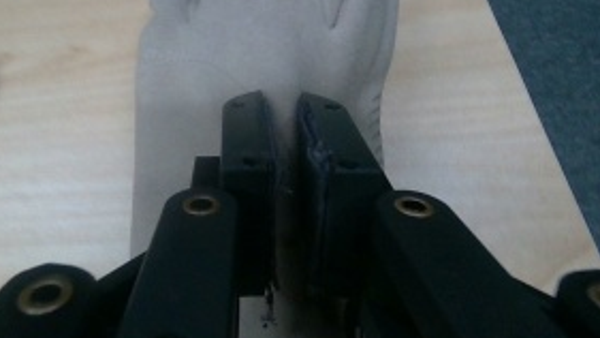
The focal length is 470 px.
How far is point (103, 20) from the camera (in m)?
0.231
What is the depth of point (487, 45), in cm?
19.6
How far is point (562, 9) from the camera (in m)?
0.965
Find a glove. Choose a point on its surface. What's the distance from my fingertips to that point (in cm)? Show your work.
Where the fingertips would meet: at (270, 140), depth: about 11.2 cm
Glove: at (276, 28), depth: about 15.6 cm
Forward = object depth - fingertip depth = 15.6 - 11.2 = 4.4 cm
Right of the fingertips: about 0.5 cm
Down from the fingertips: about -3.5 cm
Straight-line distance = sqrt(forward^2 + right^2 + down^2) = sqrt(4.4^2 + 0.5^2 + (-3.5)^2) = 5.6 cm
